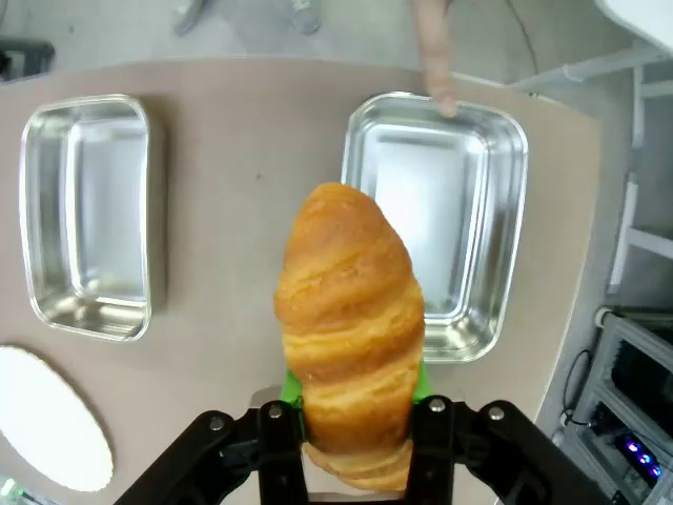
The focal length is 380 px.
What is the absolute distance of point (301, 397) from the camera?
0.378 ft

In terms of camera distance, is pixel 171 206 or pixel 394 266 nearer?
pixel 394 266

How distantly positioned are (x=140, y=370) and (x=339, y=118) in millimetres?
299

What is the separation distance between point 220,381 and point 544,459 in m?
0.310

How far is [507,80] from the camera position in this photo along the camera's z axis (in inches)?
42.78

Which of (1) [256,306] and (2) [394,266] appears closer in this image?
(2) [394,266]

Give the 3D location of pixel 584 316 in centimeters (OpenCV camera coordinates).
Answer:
(98.6, 22.3, 127.9)

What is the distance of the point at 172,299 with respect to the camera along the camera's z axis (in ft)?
1.026

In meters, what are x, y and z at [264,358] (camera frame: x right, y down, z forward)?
(-0.065, 0.087, 0.327)

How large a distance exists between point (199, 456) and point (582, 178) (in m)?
0.355

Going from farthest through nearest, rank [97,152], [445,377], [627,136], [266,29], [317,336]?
[627,136] > [266,29] > [445,377] > [97,152] > [317,336]

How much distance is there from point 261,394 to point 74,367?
0.712 ft

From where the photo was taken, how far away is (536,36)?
41.13 inches

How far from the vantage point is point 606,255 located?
1.223 m

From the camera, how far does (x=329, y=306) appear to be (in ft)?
0.343

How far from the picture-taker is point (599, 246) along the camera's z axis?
3.982 ft

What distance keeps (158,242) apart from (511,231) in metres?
0.268

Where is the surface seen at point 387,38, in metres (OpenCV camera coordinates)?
(0.159, -0.698, 1.045)

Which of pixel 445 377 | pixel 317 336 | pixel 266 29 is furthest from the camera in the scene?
pixel 266 29

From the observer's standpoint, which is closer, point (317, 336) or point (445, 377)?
point (317, 336)

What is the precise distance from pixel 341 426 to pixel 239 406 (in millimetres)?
267

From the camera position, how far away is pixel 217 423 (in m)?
0.097

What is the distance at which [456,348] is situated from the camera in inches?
11.14
